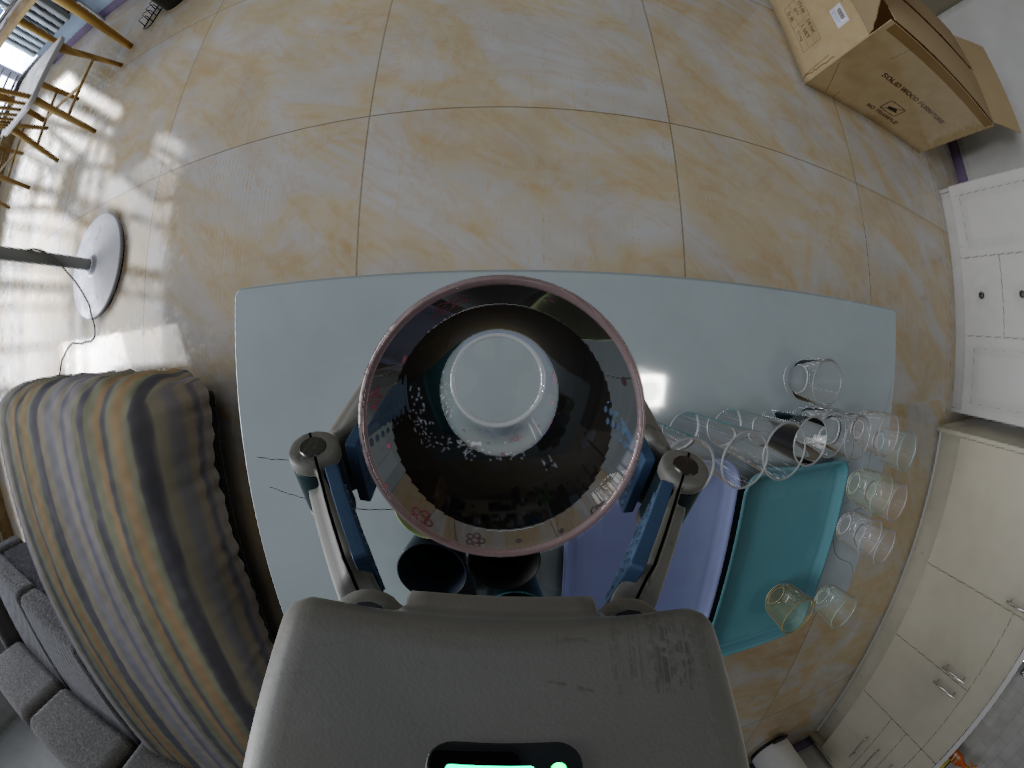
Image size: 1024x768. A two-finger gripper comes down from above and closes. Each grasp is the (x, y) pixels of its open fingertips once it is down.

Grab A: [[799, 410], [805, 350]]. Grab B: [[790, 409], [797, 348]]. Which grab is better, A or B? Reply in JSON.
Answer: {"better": "A", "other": "slips"}

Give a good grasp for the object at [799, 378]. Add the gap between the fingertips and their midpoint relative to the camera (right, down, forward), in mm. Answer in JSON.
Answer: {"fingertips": [[800, 409], [803, 351]], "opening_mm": 77, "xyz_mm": [377, -4, 404]}

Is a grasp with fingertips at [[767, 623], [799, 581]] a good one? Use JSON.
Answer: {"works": true}

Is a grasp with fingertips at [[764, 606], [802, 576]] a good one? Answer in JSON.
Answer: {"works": false, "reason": "slips"}

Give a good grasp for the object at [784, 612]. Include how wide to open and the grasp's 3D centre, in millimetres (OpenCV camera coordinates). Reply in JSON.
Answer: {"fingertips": [[766, 619], [800, 583]], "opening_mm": 79, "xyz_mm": [430, 345, 437]}

